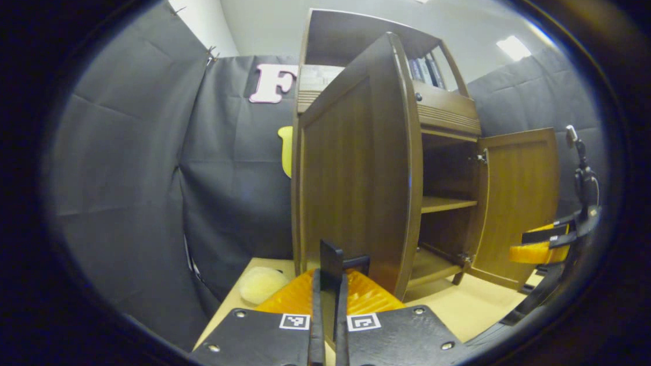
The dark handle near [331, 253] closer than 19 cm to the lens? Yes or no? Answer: Yes.
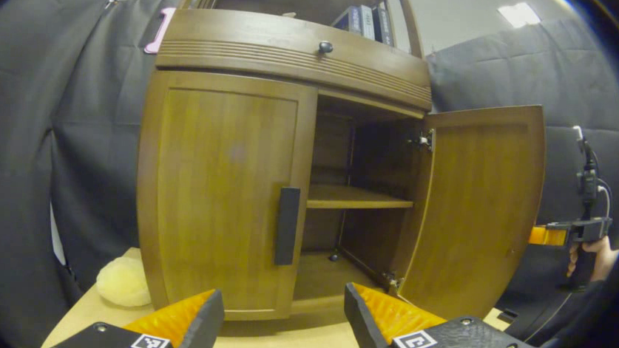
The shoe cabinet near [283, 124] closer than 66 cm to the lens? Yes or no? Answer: Yes.
